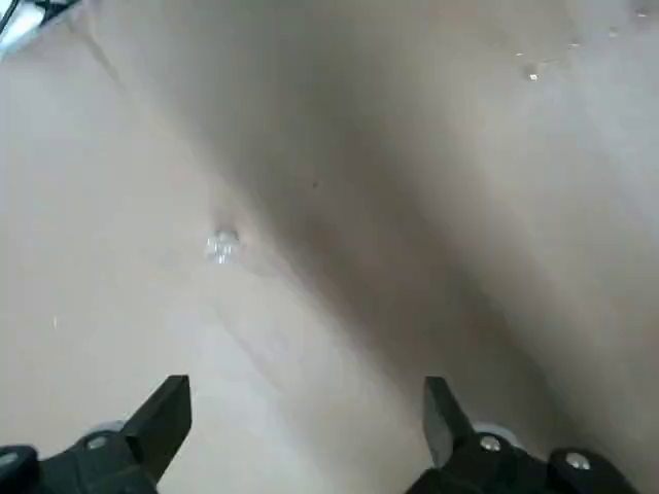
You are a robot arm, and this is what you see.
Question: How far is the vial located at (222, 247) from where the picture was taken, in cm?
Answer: 46.4 centimeters from the camera.

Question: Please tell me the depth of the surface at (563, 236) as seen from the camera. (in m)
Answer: The camera is 0.521 meters from the surface at (563, 236).

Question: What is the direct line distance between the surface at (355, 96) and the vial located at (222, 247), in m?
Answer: My estimate is 0.235 meters.

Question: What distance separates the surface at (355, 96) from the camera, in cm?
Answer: The depth is 46.6 centimeters.

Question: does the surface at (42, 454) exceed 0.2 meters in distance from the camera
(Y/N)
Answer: Y.

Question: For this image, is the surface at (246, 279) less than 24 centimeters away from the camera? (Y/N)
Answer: N.

